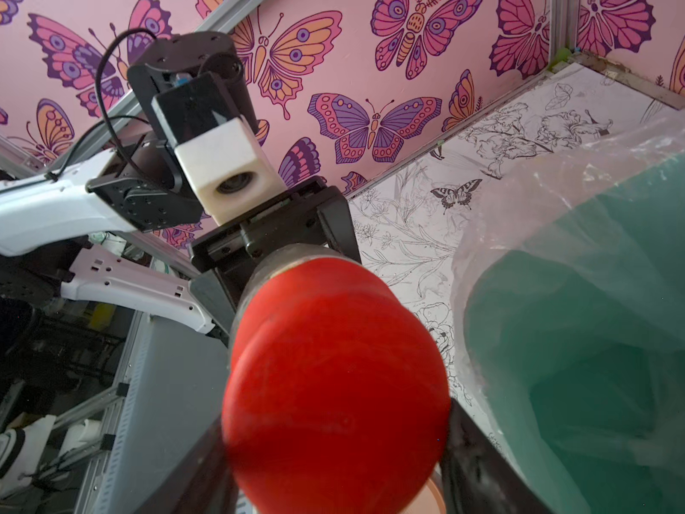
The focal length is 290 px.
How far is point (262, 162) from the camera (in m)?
0.12
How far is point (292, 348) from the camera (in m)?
0.07
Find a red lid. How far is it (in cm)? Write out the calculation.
Pixel: (337, 404)
Edges: (227, 385), (447, 385)
Size in pixels = 447 - 227 = 220 px
Real size ≈ 5.9 cm
Depth = focal length * real size / size in pixels = 290 * 5.9 / 220 = 7.8 cm
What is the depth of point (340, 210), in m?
0.19
